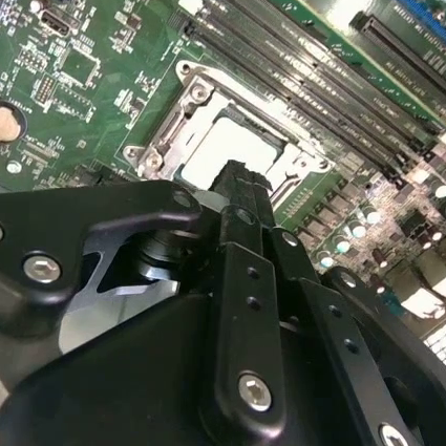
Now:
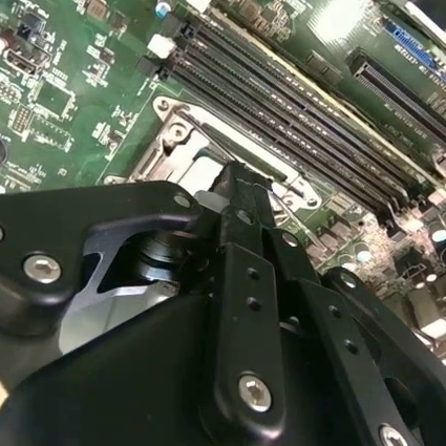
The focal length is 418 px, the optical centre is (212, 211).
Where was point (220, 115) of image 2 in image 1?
[239, 79]
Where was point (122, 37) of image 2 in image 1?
[149, 2]
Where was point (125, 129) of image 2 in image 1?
[147, 96]
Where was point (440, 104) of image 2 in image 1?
[435, 61]
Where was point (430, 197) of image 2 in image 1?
[433, 150]
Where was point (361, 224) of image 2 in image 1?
[368, 186]
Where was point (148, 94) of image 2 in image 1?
[171, 59]
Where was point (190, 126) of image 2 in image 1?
[211, 87]
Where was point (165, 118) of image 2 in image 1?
[186, 81]
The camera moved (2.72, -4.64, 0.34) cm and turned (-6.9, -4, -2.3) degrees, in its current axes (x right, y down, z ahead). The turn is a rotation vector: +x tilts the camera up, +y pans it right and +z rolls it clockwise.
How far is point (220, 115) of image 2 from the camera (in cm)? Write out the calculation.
Same point in image 1: (239, 79)
Lens distortion: small
Without the rotation = (239, 79) rotated by (6.9, 4, 2.3) degrees = (277, 22)
Disparity in y = 22 - 115 = -93 px
Pixels from centre = 22 - 211 = -189 px
Depth = (focal length · move down - pixels from centre · move ahead) / disparity = (418 · (-4.64) - (-189) · 0.34) / (-93) = (-1939.52 - (-64.26)) / (-93) = -1875.26 / (-93) = 20.2 cm
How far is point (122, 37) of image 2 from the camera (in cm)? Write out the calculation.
Same point in image 1: (149, 2)
Lens distortion: small
Without the rotation = (149, 2) rotated by (6.9, 4, 2.3) degrees = (185, -65)
Disparity in y = -65 - 37 = -102 px
Pixels from centre = -65 - 211 = -276 px
Depth = (focal length · move down - pixels from centre · move ahead) / disparity = (418 · (-4.64) - (-276) · 0.34) / (-102) = (-1939.52 - (-93.84)) / (-102) = -1845.68 / (-102) = 18.1 cm
